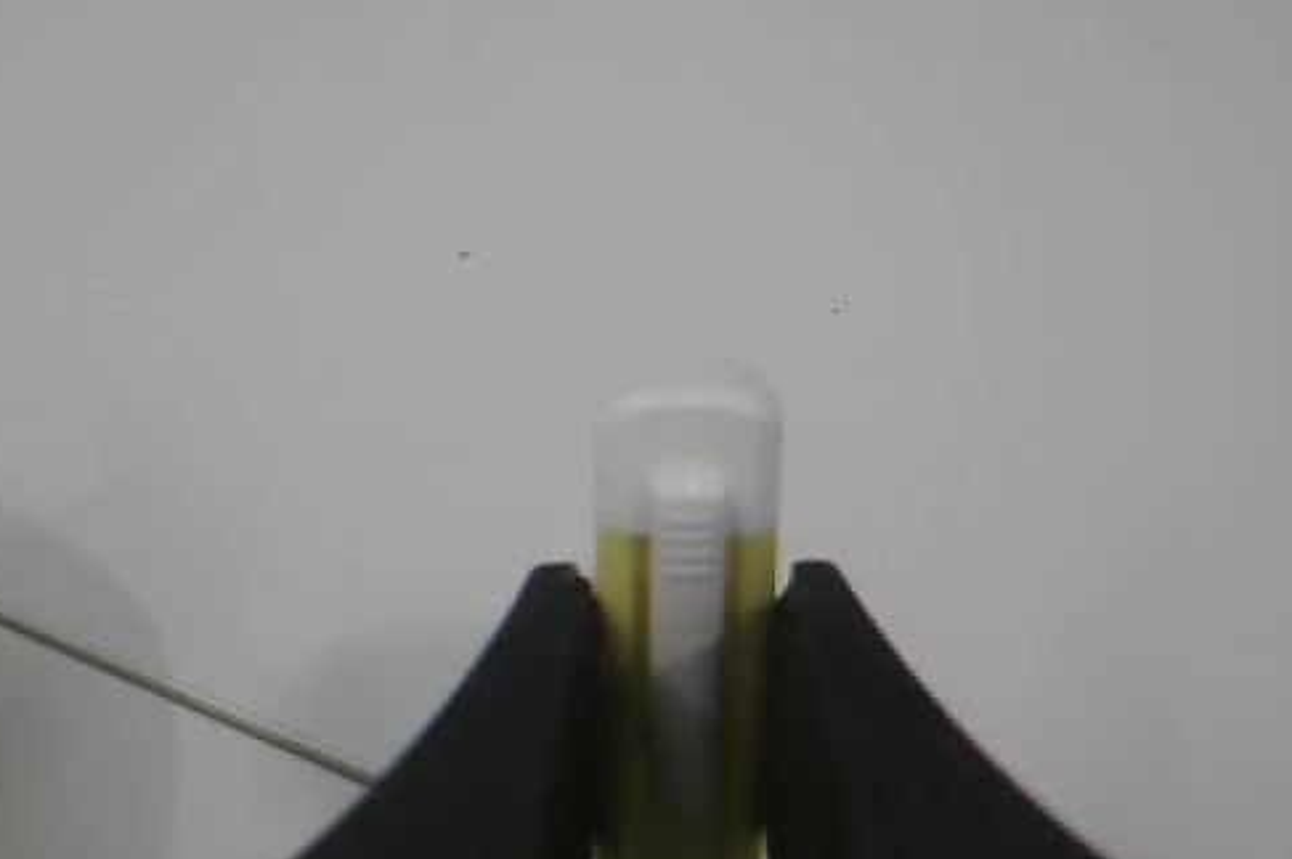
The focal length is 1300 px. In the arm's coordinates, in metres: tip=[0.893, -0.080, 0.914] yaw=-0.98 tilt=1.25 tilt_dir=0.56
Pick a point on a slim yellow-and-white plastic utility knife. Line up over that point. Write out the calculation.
Slim yellow-and-white plastic utility knife: pixel (685, 539)
Going straight down, the gripper lands at: (674, 600)
Gap right in the picture ~ 0.000 m
Gap up in the picture ~ -0.004 m
Picture right, in the arm's axes = (cos(yaw), sin(yaw)) = (cos(-0.98), sin(-0.98)) = (0.557, -0.830)
Picture up, in the arm's axes = (-sin(yaw), cos(yaw)) = (0.830, 0.557)
Move = gap right * picture right + gap up * picture up = 0.000 * (0.557, -0.830) + (-0.004) * (0.830, 0.557) = (-0.003, -0.002) m
New position = tip + move = (0.893, -0.080) + (-0.003, -0.002) = (0.890, -0.082) m
Distance to move = sqrt((-0.003)**2 + (-0.002)**2) = 0.004 m
Lined up before moving (within 0.02 m)? 0.004 < 0.02, so yes
